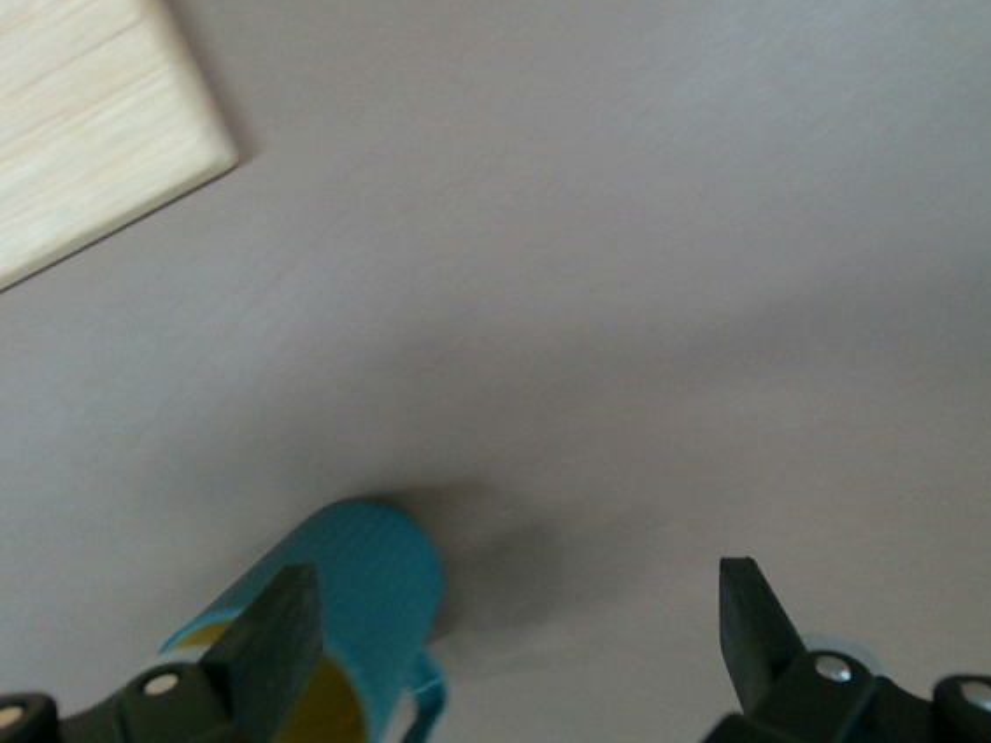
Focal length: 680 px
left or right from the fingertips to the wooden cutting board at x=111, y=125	Left.
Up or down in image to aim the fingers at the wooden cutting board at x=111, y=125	Up.
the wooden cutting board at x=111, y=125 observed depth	27.6 centimeters.
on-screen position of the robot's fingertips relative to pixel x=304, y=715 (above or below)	Above.
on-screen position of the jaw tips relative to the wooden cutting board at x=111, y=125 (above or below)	Below.
